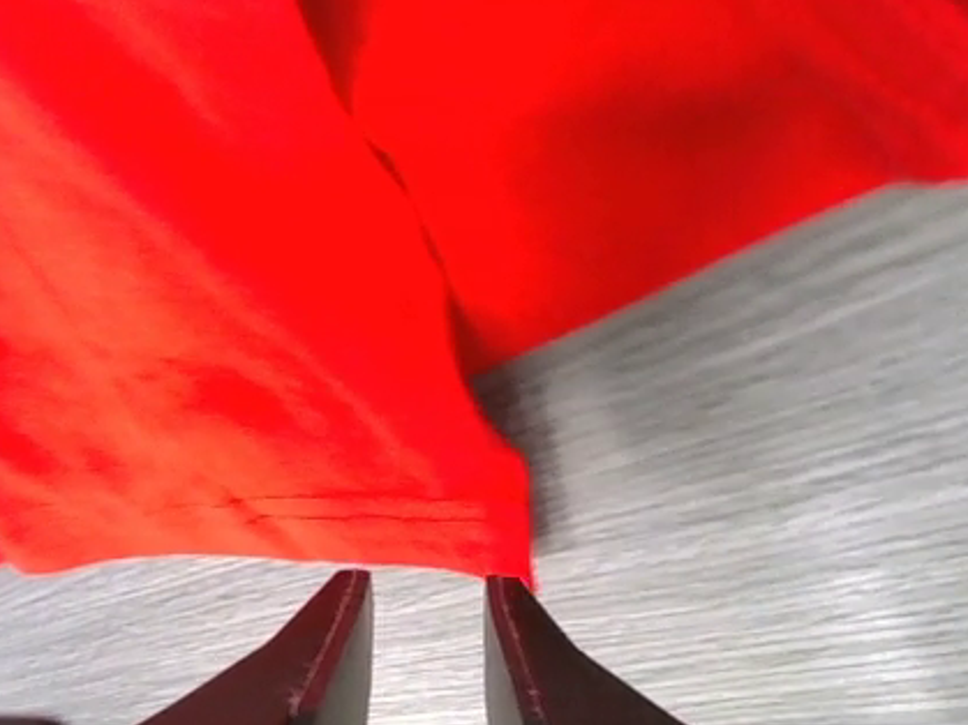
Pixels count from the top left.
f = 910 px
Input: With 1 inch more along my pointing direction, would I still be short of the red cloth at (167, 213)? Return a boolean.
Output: True
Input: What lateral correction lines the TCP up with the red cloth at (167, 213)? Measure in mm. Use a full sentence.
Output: The left/right displacement of the red cloth at (167, 213) relative to the tool tip is 47 millimetres to the left.
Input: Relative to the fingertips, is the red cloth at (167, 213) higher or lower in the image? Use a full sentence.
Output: The red cloth at (167, 213) is higher in the image.
